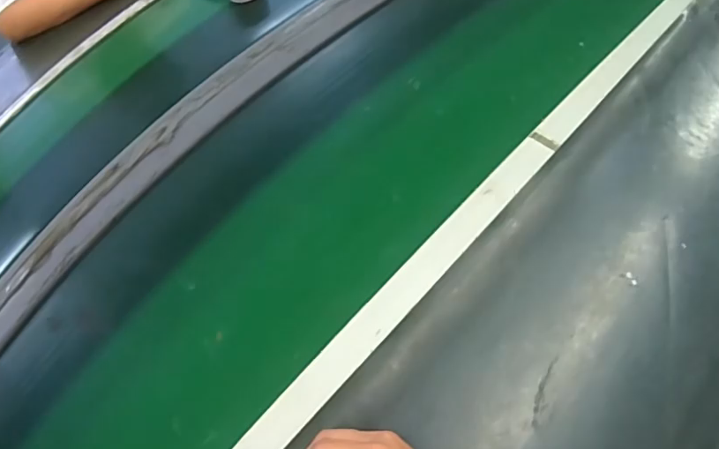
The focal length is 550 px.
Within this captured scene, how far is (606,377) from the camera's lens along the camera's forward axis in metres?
0.42

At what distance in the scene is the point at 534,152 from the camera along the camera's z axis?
0.54 m

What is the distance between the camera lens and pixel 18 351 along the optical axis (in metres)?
0.51

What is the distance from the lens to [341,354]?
0.44 m

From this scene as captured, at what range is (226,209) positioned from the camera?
56.4 cm

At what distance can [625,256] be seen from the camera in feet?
1.59

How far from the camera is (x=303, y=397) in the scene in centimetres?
42.4

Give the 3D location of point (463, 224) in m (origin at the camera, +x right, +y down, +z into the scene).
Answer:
(0.096, -0.001, 0.499)

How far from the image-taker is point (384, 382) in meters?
0.43

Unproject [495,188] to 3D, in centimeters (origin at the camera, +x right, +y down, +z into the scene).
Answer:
(13.1, -3.8, 52.0)

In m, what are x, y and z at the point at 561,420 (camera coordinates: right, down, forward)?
(0.167, 0.154, 0.402)

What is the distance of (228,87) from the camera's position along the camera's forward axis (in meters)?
0.68
